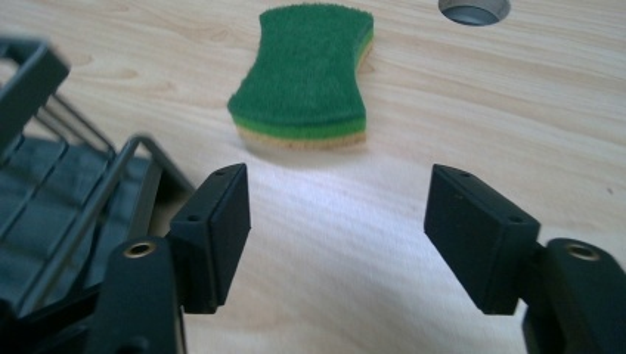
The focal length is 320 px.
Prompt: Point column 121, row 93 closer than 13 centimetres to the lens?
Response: No.

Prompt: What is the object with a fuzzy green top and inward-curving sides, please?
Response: A scrubbing sponge

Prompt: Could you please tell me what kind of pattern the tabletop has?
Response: A light wood grain

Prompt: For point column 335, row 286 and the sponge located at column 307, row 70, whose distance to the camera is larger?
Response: The sponge located at column 307, row 70, I'd say.

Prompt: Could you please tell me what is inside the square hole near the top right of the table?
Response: The hole near the top right is round, not square, and nothing can be clearly seen inside it.

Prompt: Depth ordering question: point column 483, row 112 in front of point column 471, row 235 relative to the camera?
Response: No.

